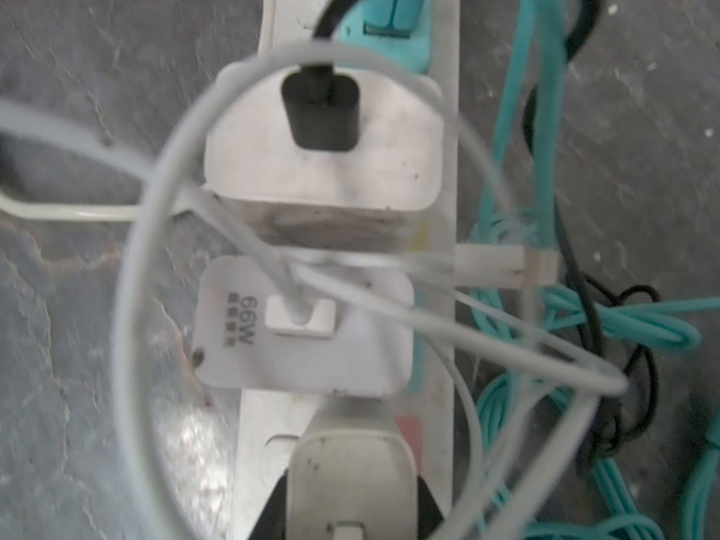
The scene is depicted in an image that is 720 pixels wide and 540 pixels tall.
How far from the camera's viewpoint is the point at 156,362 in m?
0.162

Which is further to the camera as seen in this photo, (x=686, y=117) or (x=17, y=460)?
(x=686, y=117)

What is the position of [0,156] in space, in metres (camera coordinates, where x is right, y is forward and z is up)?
(-0.179, 0.180, 0.053)

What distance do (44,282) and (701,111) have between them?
32.1cm

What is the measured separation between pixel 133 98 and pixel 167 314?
0.105 meters

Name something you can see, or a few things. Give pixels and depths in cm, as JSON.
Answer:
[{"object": "white charger plug", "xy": [351, 466], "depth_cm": 7.1}]

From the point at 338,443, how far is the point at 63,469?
0.522 feet

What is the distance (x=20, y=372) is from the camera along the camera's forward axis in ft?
0.531

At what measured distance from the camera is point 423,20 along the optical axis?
0.116 meters

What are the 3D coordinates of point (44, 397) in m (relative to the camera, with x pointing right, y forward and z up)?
(-0.143, 0.160, -0.054)

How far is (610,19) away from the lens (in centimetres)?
18.7

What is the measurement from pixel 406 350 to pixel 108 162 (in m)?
0.175

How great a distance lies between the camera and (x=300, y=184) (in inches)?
3.22

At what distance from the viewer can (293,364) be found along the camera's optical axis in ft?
0.266

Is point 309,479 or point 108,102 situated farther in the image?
point 108,102

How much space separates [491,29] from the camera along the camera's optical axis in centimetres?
18.7

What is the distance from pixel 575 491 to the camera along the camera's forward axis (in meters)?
0.151

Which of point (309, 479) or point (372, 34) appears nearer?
point (309, 479)
